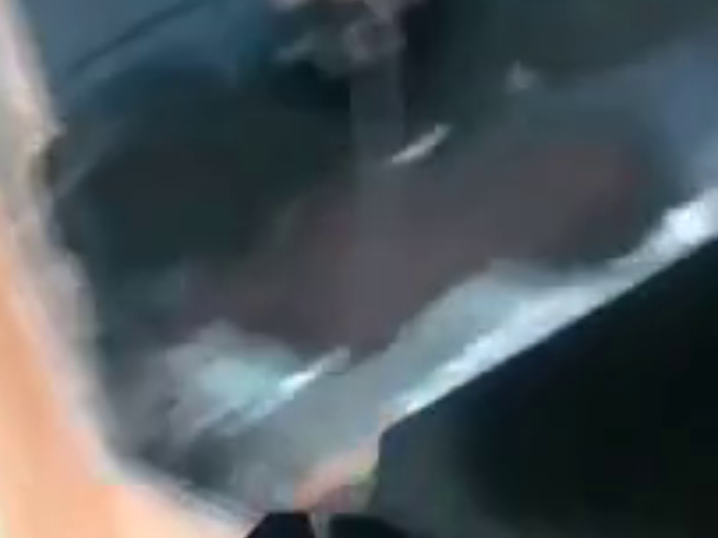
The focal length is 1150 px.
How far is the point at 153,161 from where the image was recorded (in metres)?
0.157

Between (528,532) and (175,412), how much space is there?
0.173 ft

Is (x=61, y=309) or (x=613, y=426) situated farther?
(x=61, y=309)

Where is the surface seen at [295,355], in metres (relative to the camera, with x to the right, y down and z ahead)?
(-0.008, 0.011, 0.145)

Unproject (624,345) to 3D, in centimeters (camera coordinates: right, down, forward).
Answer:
(2.7, 0.8, 12.4)

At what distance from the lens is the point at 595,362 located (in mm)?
125

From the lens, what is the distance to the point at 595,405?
12.5cm

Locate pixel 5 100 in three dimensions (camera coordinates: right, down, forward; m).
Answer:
(-0.054, -0.025, 0.173)

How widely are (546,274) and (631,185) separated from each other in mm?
13

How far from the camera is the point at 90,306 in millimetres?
165

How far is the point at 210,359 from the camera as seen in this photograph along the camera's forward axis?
15.2 centimetres

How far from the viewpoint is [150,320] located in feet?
0.518

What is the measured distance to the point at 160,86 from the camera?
15.6 centimetres

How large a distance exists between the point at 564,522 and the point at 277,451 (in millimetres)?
39

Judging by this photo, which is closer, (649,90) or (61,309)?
(649,90)

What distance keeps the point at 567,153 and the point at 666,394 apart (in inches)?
1.07

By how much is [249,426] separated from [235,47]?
0.159ft

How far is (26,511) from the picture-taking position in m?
0.176

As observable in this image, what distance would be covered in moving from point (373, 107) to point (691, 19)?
1.45 inches

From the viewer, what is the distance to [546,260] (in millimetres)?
128

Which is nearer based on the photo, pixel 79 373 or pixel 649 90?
pixel 649 90
